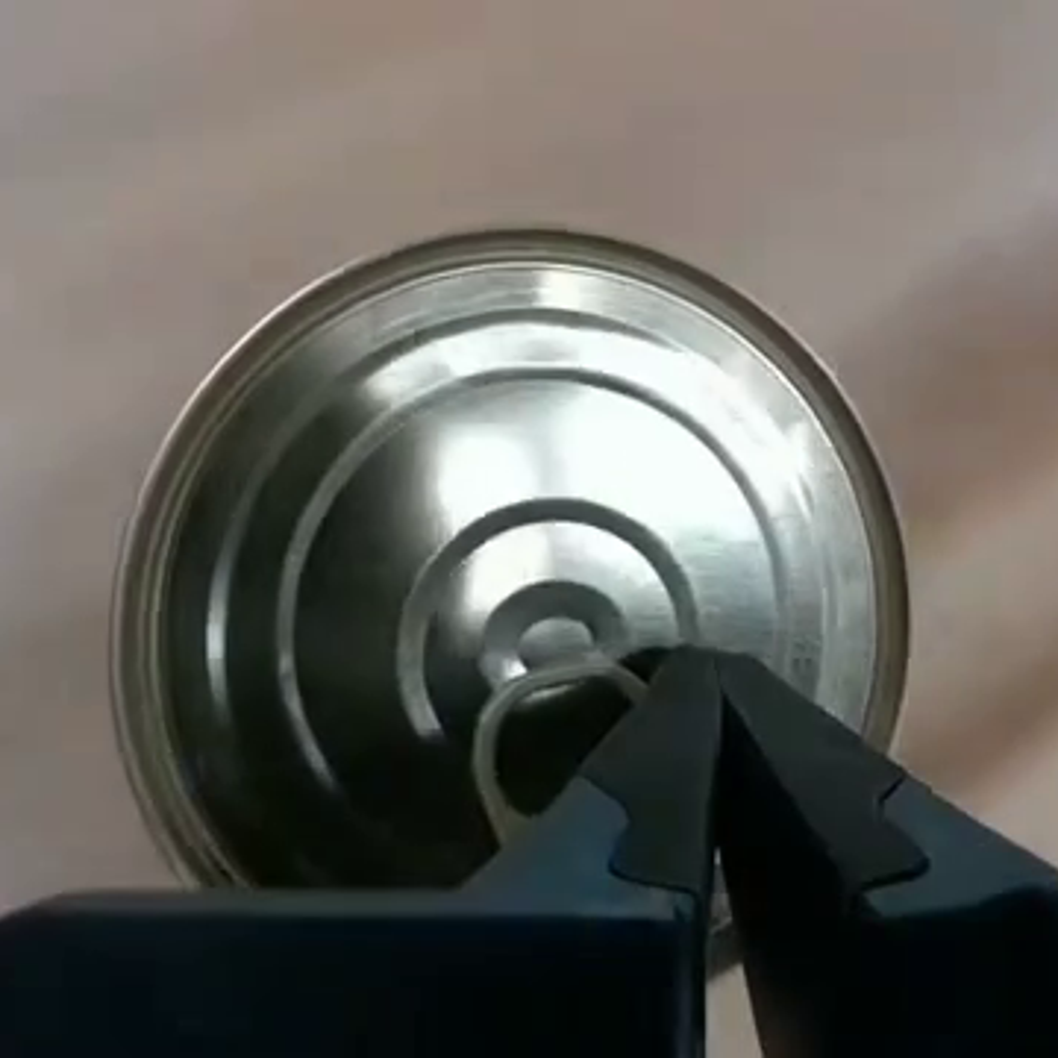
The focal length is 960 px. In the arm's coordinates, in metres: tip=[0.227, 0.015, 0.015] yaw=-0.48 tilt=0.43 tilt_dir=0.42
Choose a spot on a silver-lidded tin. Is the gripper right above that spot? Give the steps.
Silver-lidded tin: at (509, 559)
Going straight down, the gripper lands at: (644, 665)
Offset right in the picture ≈ -0.021 m
Offset up in the picture ≈ 0.016 m
Picture right, in the arm's axes = (cos(yaw), sin(yaw)) = (cos(-0.48), sin(-0.48)) = (0.887, -0.462)
Picture up, in the arm's axes = (-sin(yaw), cos(yaw)) = (0.462, 0.887)
Move = offset right * picture right + offset up * picture up = -0.021 * (0.887, -0.462) + 0.016 * (0.462, 0.887) = (-0.011, 0.024) m
Target = tip + move = (0.227, 0.015) + (-0.011, 0.024) = (0.216, 0.039) m
Distance to move = sqrt((-0.011)^2 + 0.024^2) = 0.026 m
Lined up (within 0.02 m)? 0.026 >= 0.02, so no
